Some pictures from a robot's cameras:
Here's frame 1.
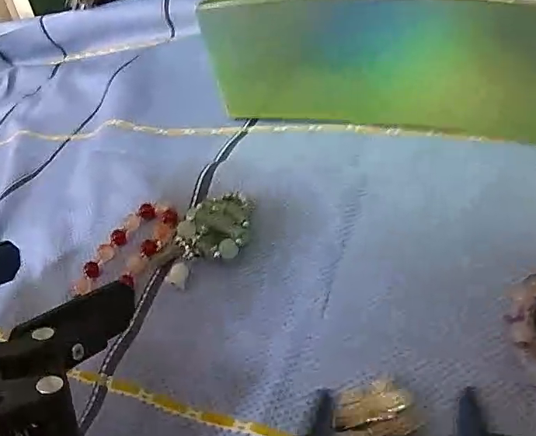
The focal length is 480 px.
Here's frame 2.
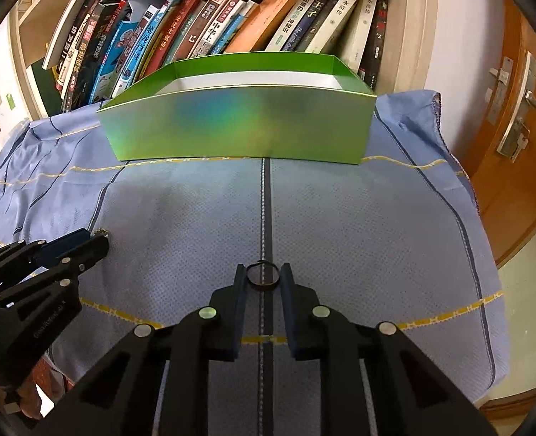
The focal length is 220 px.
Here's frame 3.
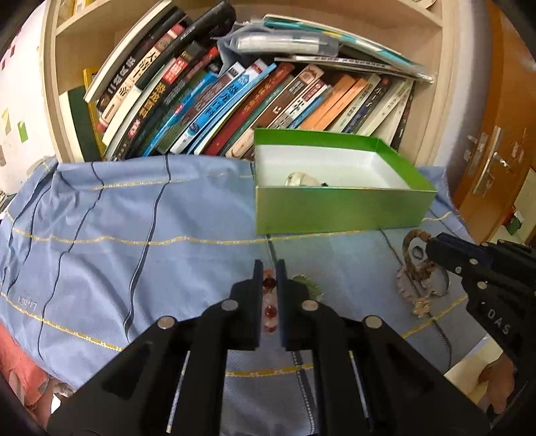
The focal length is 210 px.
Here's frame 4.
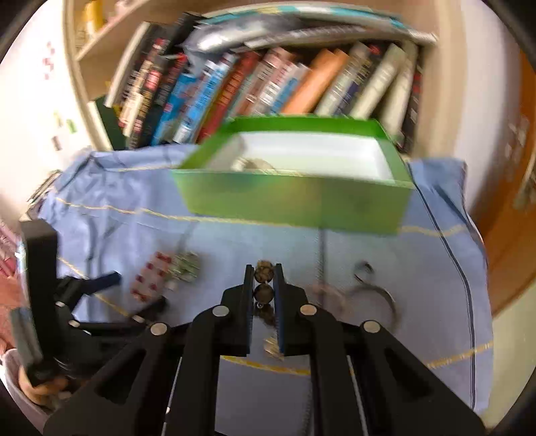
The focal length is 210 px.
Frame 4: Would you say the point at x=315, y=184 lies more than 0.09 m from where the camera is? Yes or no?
Yes.
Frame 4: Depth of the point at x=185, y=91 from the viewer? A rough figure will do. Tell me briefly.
The camera is 0.34 m from the point at x=185, y=91.
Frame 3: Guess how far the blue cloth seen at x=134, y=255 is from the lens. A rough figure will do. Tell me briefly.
It's 0.22 m away.
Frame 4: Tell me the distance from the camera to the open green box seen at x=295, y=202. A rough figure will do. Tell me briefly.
Somewhere near 0.22 m.
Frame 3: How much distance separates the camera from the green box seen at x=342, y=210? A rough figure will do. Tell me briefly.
Roughly 0.24 m from the viewpoint.
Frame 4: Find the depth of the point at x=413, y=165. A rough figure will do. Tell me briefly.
0.28 m from the camera.
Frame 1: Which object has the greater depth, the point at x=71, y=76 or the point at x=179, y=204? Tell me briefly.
The more distant is the point at x=71, y=76.
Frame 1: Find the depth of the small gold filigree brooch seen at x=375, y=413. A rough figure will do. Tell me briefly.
Around 0.12 m.
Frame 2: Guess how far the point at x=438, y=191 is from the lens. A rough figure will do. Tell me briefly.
Roughly 0.17 m from the viewpoint.
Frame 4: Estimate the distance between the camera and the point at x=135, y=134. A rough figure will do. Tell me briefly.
It's roughly 0.38 m from the lens.
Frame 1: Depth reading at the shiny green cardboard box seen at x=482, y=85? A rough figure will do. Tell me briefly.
Close to 0.19 m.
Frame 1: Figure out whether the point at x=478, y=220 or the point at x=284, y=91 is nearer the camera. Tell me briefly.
The point at x=478, y=220, it seems.
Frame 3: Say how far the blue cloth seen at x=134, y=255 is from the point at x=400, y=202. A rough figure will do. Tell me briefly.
Close to 0.36 m.
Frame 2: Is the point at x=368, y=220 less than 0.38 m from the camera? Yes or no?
Yes.
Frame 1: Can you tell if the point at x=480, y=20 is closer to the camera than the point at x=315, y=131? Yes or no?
Yes.
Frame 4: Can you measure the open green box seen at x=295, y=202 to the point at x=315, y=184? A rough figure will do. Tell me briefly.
The distance is about 0.03 m.
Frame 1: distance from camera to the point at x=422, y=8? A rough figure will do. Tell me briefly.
It's about 0.18 m away.
